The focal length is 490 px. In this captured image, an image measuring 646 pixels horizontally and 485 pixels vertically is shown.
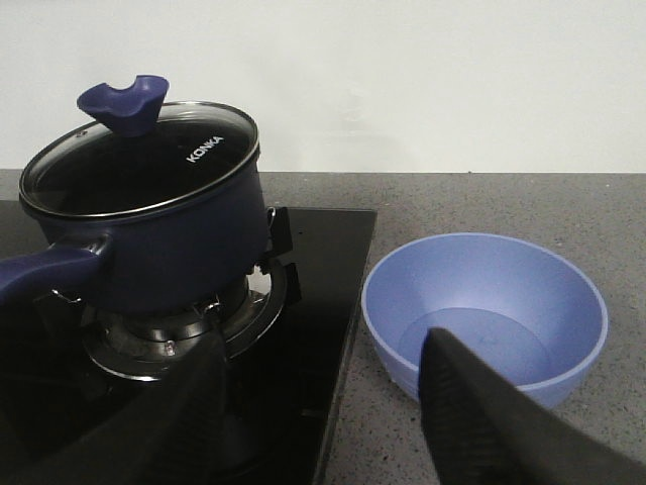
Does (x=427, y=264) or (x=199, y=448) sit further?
(x=427, y=264)

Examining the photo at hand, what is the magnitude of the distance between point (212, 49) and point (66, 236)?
364mm

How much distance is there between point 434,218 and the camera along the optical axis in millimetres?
539

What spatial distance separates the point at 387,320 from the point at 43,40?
0.577 m

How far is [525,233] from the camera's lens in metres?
0.499

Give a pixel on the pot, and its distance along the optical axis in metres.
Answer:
(163, 254), 0.323 metres

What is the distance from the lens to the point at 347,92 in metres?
0.593

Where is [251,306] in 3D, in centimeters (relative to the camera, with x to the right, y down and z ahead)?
(-6.5, 6.5, 42.8)

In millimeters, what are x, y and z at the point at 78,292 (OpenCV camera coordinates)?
(-178, 43, 357)

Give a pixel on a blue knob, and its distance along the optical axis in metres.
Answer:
(126, 101), 0.346 metres

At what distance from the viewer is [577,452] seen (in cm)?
6.7

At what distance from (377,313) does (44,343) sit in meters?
0.291

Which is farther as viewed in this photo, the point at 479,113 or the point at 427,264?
the point at 479,113

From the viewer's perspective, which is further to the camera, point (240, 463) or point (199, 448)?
point (240, 463)

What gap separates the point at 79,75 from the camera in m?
0.652

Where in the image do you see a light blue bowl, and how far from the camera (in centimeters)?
(485, 304), 38.5 centimeters

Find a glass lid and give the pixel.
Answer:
(132,167)

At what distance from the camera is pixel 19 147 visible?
2.419 ft

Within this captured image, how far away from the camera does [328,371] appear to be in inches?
14.65

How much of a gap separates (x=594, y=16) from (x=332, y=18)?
26.8cm

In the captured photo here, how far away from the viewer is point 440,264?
1.262 feet
